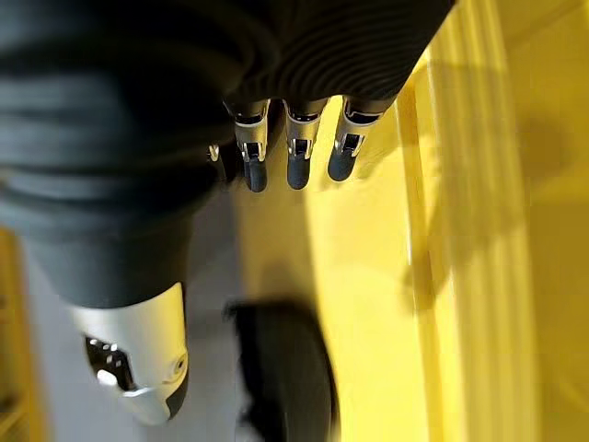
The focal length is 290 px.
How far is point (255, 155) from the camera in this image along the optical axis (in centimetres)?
15.8

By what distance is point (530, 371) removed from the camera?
0.141 m

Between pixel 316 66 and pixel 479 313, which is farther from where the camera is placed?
pixel 479 313

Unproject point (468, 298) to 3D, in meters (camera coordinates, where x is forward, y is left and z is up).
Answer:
(0.134, -0.087, -0.029)

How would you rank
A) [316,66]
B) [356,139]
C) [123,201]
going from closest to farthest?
[123,201] → [316,66] → [356,139]

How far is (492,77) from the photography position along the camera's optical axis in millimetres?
126

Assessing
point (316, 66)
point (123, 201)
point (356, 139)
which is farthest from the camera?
point (356, 139)

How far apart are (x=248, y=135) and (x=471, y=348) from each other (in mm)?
147

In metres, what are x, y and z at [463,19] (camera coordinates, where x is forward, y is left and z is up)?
(0.121, -0.077, 0.091)

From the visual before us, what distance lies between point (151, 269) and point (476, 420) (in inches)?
6.45

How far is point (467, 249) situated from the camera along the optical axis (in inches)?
5.22

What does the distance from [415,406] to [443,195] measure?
0.123 meters

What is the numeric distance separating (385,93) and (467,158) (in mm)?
63

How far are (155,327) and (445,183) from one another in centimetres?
12.7

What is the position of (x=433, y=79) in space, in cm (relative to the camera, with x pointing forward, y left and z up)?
(12.5, -6.6, 6.7)

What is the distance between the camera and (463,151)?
12.9 cm

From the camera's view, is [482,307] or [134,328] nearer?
[134,328]

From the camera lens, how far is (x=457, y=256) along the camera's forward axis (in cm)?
13.2

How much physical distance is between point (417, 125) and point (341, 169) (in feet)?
0.129

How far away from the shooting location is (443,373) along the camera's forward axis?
147 millimetres

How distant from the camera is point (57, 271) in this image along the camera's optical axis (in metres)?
0.059

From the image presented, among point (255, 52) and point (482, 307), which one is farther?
point (482, 307)

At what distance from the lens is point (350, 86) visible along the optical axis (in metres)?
0.089
